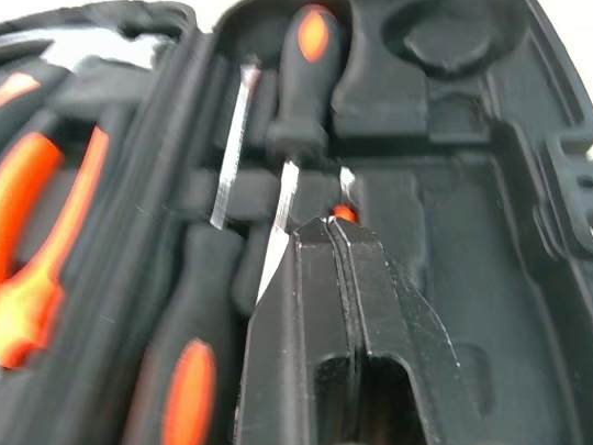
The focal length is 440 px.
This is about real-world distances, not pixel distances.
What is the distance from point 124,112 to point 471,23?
151 mm

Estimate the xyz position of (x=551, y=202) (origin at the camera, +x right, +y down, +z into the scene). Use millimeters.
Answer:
(73, -6, 125)

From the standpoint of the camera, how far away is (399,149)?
0.518 feet

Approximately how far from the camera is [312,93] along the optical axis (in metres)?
0.164

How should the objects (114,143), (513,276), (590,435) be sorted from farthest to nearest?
(114,143)
(513,276)
(590,435)

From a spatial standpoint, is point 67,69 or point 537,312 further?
point 67,69

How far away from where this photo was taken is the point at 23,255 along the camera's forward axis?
14.7 cm

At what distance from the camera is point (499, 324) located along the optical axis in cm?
12.4

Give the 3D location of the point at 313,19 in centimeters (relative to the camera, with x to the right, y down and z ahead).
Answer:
(0.7, -9.0, 19.0)

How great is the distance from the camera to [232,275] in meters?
0.131

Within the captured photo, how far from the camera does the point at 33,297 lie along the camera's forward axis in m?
0.130

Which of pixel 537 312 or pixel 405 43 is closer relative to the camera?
pixel 537 312

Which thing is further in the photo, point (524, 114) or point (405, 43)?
point (405, 43)

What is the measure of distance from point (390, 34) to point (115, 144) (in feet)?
0.399

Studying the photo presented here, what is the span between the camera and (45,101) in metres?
0.187

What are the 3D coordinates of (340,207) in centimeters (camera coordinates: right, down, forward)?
(1.4, -0.5, 13.9)

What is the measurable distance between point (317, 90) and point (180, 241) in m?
0.076

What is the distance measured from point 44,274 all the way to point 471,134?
0.149 meters

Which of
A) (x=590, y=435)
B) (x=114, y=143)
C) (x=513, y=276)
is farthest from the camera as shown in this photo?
(x=114, y=143)

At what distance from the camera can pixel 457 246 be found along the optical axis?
0.138 m

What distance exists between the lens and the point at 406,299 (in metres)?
0.065

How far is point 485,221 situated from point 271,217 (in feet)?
0.228

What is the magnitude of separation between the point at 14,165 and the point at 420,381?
0.547ft
